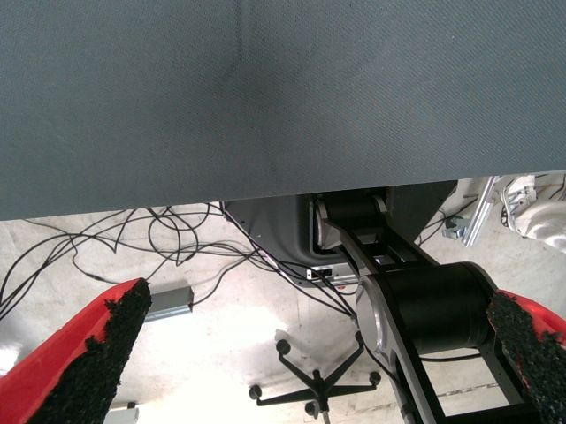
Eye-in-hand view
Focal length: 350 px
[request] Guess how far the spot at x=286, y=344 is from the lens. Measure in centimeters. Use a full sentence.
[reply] The spot at x=286, y=344 is at a depth of 159.7 cm.
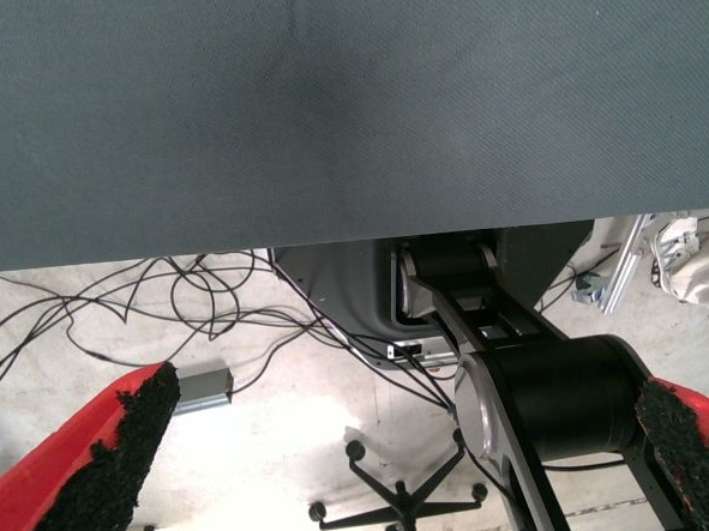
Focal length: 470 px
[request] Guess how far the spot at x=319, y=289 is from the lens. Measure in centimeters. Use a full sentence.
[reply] The spot at x=319, y=289 is at a depth of 87.5 cm.
